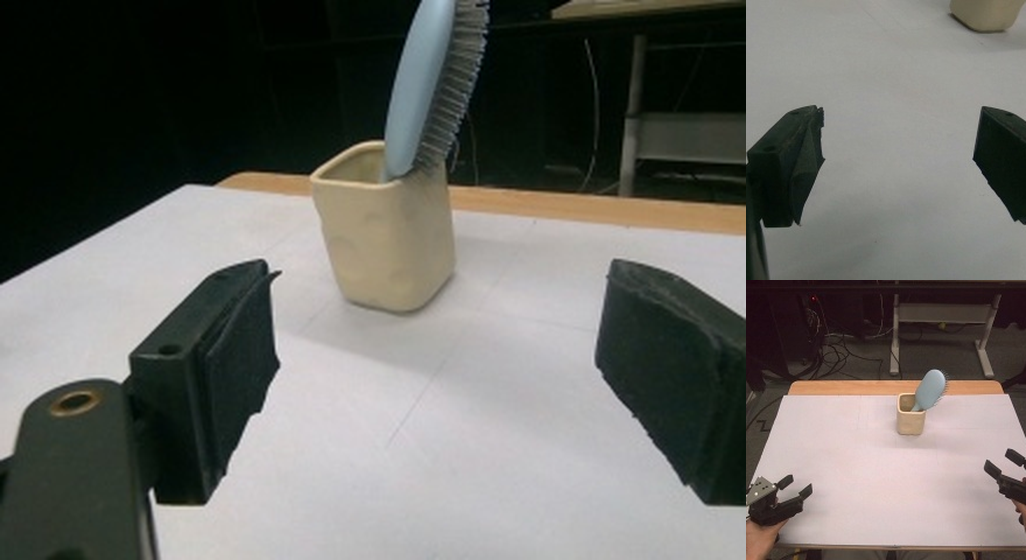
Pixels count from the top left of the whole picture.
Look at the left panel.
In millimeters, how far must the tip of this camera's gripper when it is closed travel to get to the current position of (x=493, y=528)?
167

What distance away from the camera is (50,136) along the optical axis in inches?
47.34

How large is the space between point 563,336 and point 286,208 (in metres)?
0.38

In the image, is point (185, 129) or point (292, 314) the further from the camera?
point (185, 129)

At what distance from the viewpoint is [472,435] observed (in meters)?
0.28

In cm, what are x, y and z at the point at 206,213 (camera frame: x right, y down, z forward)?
(-20.6, -8.2, 63.7)

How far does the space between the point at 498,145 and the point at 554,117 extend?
0.21 m

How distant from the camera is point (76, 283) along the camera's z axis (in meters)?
0.53

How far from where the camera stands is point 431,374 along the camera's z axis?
1.067ft

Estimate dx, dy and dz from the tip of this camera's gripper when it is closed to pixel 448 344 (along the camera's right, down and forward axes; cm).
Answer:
(3.9, 3.6, 23.5)

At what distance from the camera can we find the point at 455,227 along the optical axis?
1.602ft

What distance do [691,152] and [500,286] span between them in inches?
57.02

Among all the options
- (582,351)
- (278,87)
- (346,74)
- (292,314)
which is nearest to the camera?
(582,351)

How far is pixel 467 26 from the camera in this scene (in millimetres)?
274

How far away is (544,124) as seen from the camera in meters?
1.67

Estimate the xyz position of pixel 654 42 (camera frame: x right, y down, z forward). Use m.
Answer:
(0.834, -0.702, 1.458)

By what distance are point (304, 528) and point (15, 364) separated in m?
0.32

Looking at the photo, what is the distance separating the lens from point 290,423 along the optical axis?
31.5cm

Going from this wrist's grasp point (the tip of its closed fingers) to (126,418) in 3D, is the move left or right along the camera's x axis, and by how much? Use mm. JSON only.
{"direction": "left", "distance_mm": 45}

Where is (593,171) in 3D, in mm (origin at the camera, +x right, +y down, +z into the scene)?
(773, -380, 1738)

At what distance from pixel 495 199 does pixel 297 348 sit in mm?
305

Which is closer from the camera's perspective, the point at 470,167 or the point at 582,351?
the point at 582,351

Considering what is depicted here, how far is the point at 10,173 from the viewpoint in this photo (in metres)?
1.14

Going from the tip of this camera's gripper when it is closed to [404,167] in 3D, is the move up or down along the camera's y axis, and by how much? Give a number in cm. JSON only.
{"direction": "up", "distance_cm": 7.9}

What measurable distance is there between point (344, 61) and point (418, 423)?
4.539 feet

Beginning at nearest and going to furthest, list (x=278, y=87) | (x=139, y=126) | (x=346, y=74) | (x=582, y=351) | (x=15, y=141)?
(x=582, y=351) → (x=15, y=141) → (x=139, y=126) → (x=346, y=74) → (x=278, y=87)

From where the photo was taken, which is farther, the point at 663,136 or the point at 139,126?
the point at 663,136
